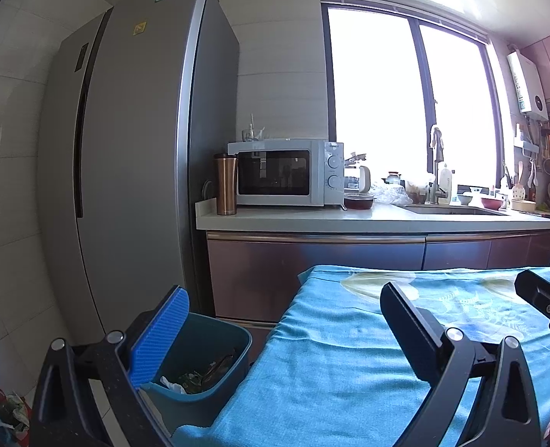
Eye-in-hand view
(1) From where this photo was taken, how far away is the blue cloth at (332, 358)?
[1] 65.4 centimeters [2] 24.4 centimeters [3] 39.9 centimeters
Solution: 2
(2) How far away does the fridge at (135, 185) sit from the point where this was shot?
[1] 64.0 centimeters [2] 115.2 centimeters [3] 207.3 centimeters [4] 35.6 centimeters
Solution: 1
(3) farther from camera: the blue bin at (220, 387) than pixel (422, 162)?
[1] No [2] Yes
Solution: 1
